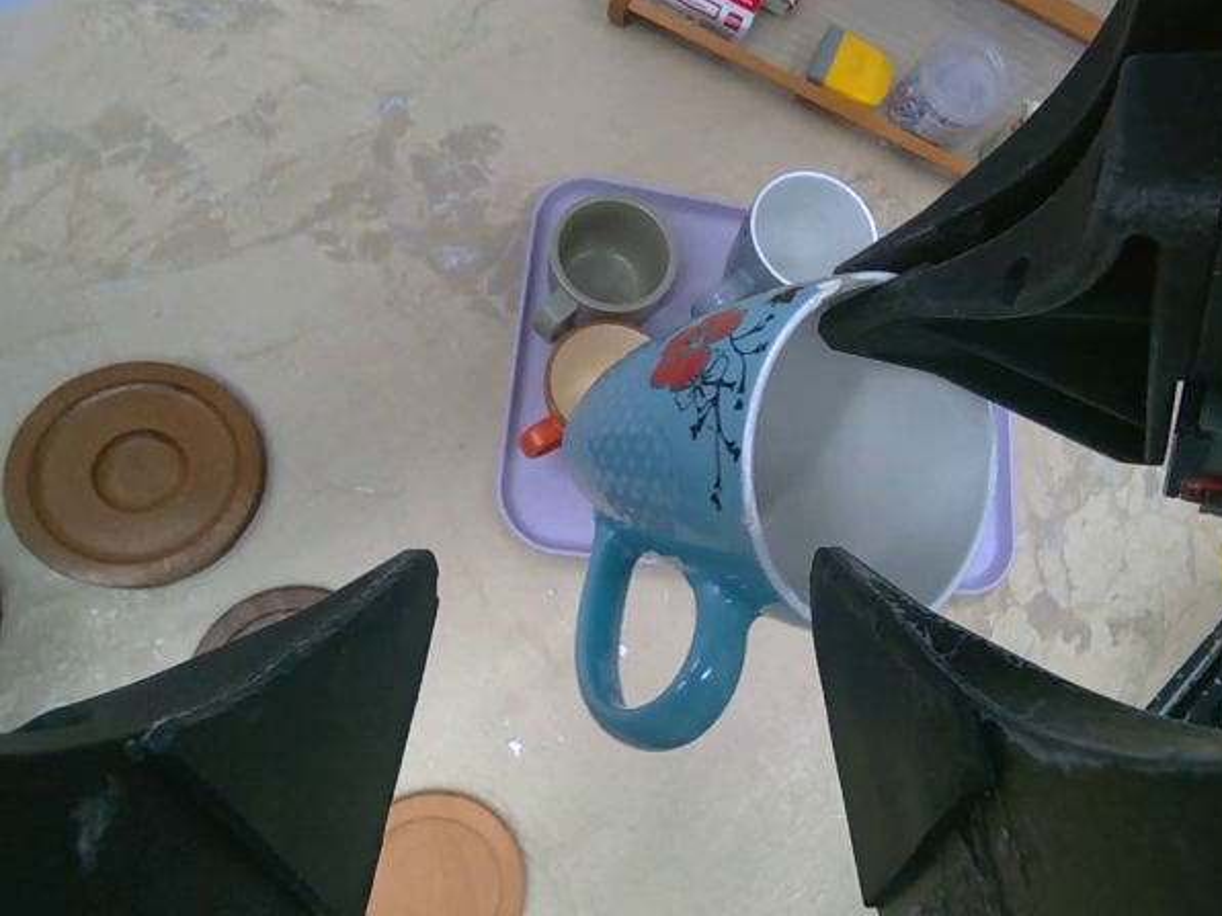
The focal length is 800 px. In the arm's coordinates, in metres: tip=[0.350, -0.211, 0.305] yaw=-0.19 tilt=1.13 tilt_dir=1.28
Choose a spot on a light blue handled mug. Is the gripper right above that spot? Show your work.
Light blue handled mug: at (741, 445)
Spot straight below the gripper: (579, 595)
Offset right in the image ≈ 0.021 m
Offset up in the image ≈ 0.022 m
Image right, in the arm's axes = (cos(yaw), sin(yaw)) = (cos(-0.19), sin(-0.19)) = (0.982, -0.189)
Image up, in the arm's axes = (-sin(yaw), cos(yaw)) = (0.189, 0.982)
Move = offset right × image right + offset up × image up = 0.021 × (0.982, -0.189) + 0.022 × (0.189, 0.982) = (0.025, 0.018) m
Goal = tip + move = (0.350, -0.211) + (0.025, 0.018) = (0.375, -0.193) m
Distance to move = √(0.025² + 0.018²) = 0.031 m
Lined up (within 0.02 m)? 0.031 ≥ 0.02, so no
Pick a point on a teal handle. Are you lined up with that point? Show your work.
Teal handle: at (685, 710)
Spot straight below the gripper: (579, 595)
Offset right in the image ≈ 0.018 m
Offset up in the image ≈ -0.027 m
Image right, in the arm's axes = (cos(yaw), sin(yaw)) = (cos(-0.19), sin(-0.19)) = (0.982, -0.189)
Image up, in the arm's axes = (-sin(yaw), cos(yaw)) = (0.189, 0.982)
Move = offset right × image right + offset up × image up = 0.018 × (0.982, -0.189) + (-0.027) × (0.189, 0.982) = (0.013, -0.030) m
Goal = tip + move = (0.350, -0.211) + (0.013, -0.030) = (0.363, -0.241) m
Distance to move = √(0.013² + (-0.030)²) = 0.033 m
Lined up (within 0.02 m)? 0.033 ≥ 0.02, so no
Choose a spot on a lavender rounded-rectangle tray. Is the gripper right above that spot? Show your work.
Lavender rounded-rectangle tray: at (548, 515)
Spot straight below the gripper: (579, 595)
Offset right in the image ≈ 0.009 m, after correcting for the viewing angle (in raw pixels, the point is left of the landing spot)
Offset up in the image ≈ 0.061 m
Image right, in the arm's axes = (cos(yaw), sin(yaw)) = (cos(-0.19), sin(-0.19)) = (0.982, -0.189)
Image up, in the arm's axes = (-sin(yaw), cos(yaw)) = (0.189, 0.982)
Move = offset right × image right + offset up × image up = 0.009 × (0.982, -0.189) + 0.061 × (0.189, 0.982) = (0.020, 0.058) m
Goal = tip + move = (0.350, -0.211) + (0.020, 0.058) = (0.370, -0.153) m
Distance to move = √(0.020² + 0.058²) = 0.061 m
Lined up (within 0.02 m)? 0.061 ≥ 0.02, so no
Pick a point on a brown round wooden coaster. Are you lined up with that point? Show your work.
Brown round wooden coaster: at (134, 470)
Spot straight below the gripper: (579, 595)
Offset right in the image ≈ -0.192 m
Offset up in the image ≈ 0.073 m
Image right, in the arm's axes = (cos(yaw), sin(yaw)) = (cos(-0.19), sin(-0.19)) = (0.982, -0.189)
Image up, in the arm's axes = (-sin(yaw), cos(yaw)) = (0.189, 0.982)
Move = offset right × image right + offset up × image up = -0.192 × (0.982, -0.189) + 0.073 × (0.189, 0.982) = (-0.175, 0.108) m
Goal = tip + move = (0.350, -0.211) + (-0.175, 0.108) = (0.175, -0.103) m
Distance to move = √((-0.175)² + 0.108²) = 0.206 m
Lined up (within 0.02 m)? 0.206 ≥ 0.02, so no
